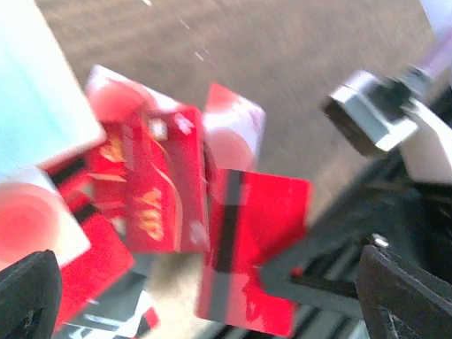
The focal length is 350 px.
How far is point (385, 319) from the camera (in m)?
0.08
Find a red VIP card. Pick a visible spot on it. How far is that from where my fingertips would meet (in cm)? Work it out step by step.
Where the fingertips would meet: pixel (209, 270), depth: about 9.5 cm
Red VIP card: pixel (259, 209), depth: about 19.5 cm
Forward = object depth - fingertip depth = 19.5 - 9.5 = 10.0 cm
Right of the fingertips: about 2.9 cm
Down from the fingertips: about 0.2 cm
Distance = sqrt(forward^2 + right^2 + down^2) = sqrt(10.0^2 + 2.9^2 + 0.2^2) = 10.4 cm
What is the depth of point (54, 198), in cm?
19.8
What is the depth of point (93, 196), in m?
0.21
